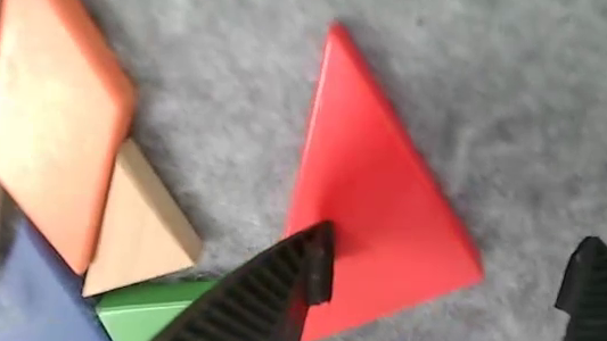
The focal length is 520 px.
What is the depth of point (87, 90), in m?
0.101
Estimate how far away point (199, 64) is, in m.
0.105
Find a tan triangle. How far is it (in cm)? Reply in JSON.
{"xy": [147, 239], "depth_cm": 12.0}
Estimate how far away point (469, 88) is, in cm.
10.2
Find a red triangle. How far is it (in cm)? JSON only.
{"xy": [405, 250], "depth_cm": 12.2}
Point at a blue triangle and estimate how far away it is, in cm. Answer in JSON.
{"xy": [46, 324], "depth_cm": 13.6}
